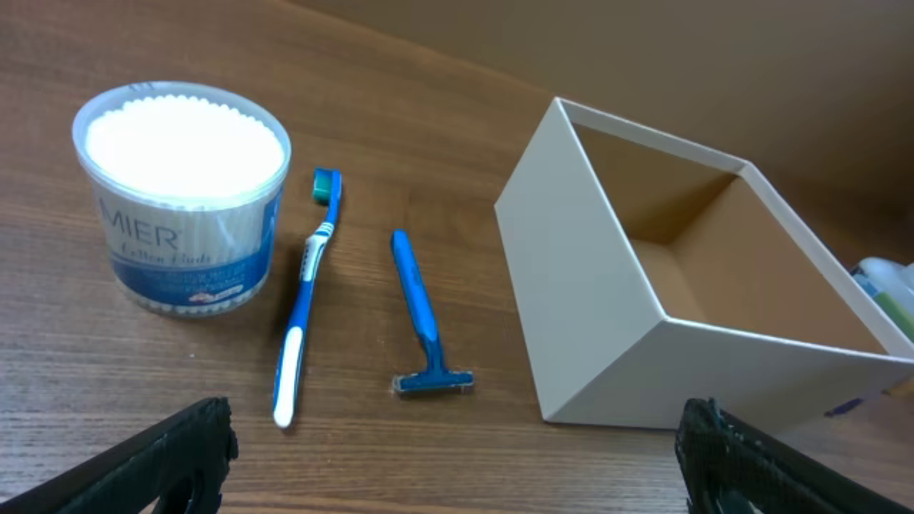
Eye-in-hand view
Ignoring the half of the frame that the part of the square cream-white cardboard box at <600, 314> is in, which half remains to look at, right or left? Left
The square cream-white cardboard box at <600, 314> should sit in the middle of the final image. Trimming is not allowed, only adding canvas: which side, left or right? Right
